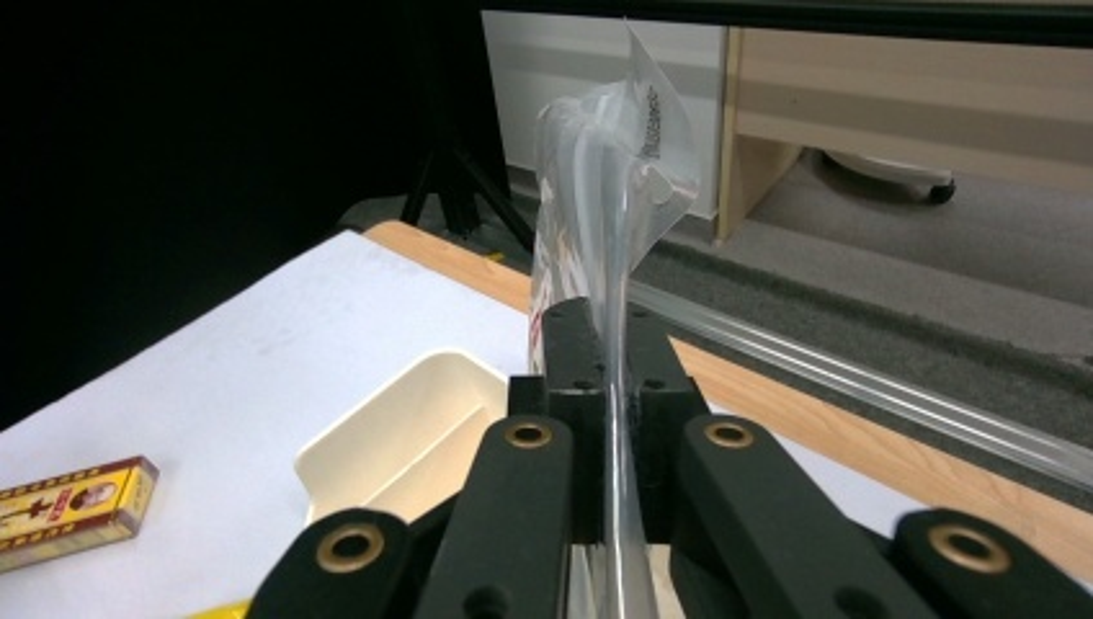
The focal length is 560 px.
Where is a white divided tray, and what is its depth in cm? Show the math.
Location: (387, 457)
Opposite edges: (309, 521), (501, 377)
Size in pixels = √((501 − 309)² + (521 − 377)²) = 240 px
Actual size ≈ 14.9 cm
Distance = focal length × actual size ÷ size in pixels = 560 × 14.9 ÷ 240 = 34.8 cm
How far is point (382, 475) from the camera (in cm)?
38.1
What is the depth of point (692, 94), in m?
1.364
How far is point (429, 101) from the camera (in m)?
1.475
